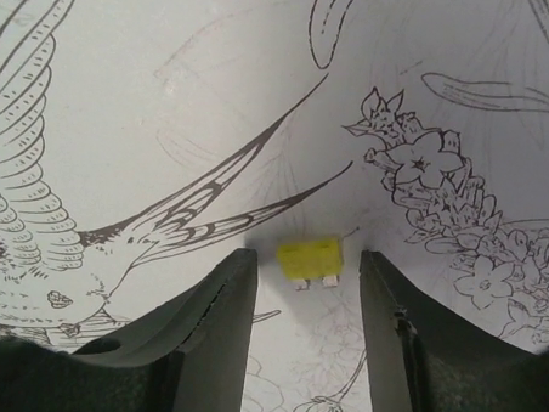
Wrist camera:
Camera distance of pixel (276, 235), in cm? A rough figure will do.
~15 centimeters

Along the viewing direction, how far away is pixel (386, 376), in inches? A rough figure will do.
~4 inches

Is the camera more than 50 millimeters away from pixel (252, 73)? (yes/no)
yes

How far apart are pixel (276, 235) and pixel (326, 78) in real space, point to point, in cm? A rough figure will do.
~5 centimeters

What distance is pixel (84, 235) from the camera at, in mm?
~156 millimeters

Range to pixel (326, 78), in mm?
~120 millimeters

